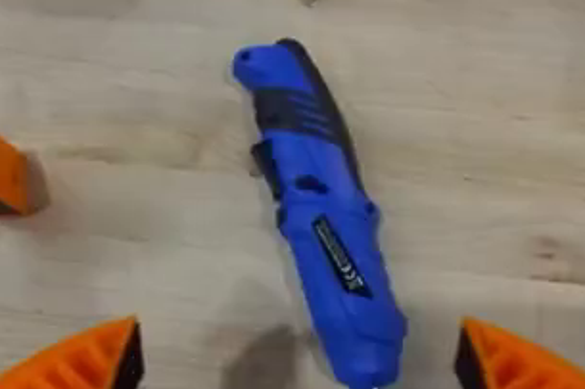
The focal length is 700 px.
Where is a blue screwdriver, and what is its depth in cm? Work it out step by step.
Position in the image: (327, 257)
Endpoints: (267, 45), (386, 387)
Span in pixels = √((386 − 267)² + (387 − 45)²) = 362 px
Physical span ≈ 19.9 cm
Distance from the camera = focal length × physical span ÷ span in pixels = 700 × 19.9 ÷ 362 = 38.5 cm
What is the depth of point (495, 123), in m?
0.420
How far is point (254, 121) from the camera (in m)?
0.423
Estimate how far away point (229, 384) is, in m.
0.408
